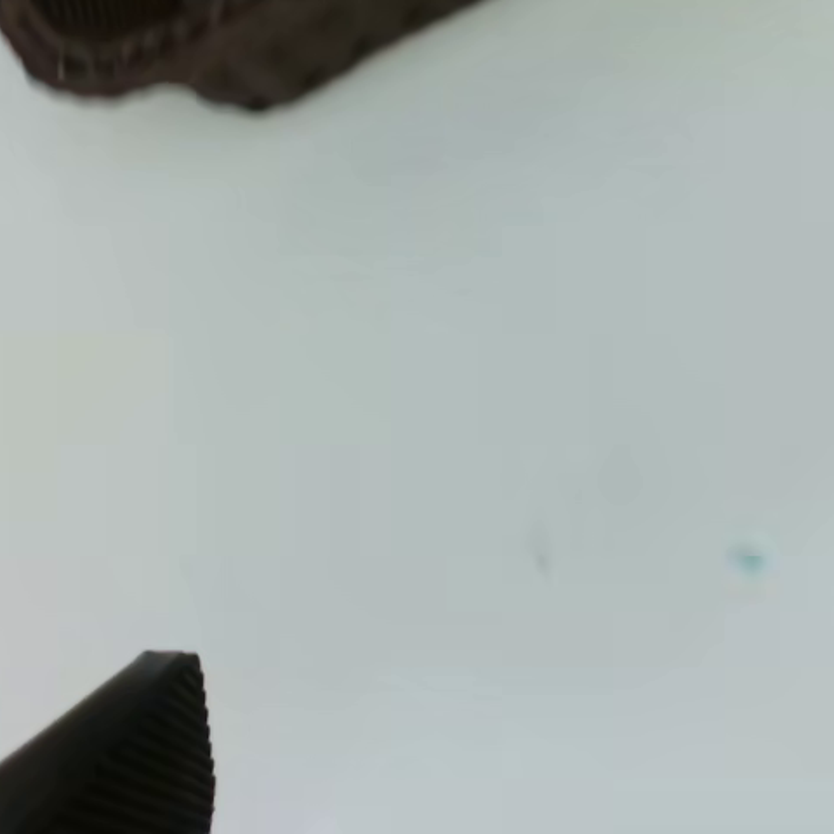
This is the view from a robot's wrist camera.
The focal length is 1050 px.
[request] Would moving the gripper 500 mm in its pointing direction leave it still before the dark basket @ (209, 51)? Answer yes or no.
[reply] No
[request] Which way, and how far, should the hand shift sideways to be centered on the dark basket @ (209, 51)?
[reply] 91 mm to the left
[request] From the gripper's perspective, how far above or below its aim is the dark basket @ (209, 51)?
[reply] 55 mm up
